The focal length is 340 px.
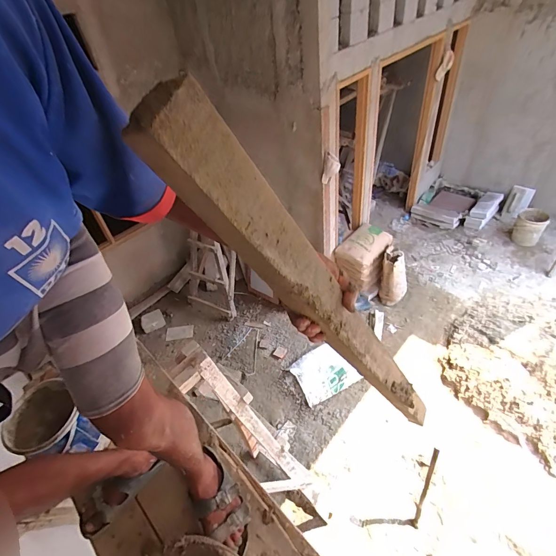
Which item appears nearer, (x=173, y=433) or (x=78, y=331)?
(x=78, y=331)

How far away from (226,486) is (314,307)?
62.7cm

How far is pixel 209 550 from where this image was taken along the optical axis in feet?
2.050

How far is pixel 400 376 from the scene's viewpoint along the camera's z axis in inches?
28.12

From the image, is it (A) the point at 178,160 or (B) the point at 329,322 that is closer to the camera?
(A) the point at 178,160

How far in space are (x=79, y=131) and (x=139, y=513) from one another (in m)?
0.891

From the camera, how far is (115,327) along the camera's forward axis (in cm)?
48.6

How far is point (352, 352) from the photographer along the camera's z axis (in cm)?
51.3

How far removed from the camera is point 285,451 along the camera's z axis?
158.9 centimetres

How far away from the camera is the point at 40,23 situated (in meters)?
0.210

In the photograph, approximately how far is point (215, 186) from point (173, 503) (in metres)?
0.879

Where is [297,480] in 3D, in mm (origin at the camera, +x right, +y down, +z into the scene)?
(101, 1028, 1721)

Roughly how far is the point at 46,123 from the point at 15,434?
3.093 ft

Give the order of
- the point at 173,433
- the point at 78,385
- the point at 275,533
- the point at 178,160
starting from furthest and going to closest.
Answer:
the point at 275,533 > the point at 173,433 > the point at 78,385 > the point at 178,160

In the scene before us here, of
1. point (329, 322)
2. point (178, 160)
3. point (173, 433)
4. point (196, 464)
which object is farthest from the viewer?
point (196, 464)

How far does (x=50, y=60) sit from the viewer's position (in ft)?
0.736

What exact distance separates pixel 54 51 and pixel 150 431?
0.473 meters

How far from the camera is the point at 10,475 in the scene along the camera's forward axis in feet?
1.918

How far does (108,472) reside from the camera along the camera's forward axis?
2.392ft

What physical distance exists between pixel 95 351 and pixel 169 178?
32.0 cm

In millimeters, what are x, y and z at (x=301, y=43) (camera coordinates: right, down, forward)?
(158, -1562, 2264)

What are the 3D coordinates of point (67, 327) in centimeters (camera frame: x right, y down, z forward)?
(-28.1, 6.6, 45.3)

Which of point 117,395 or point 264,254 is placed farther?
point 117,395
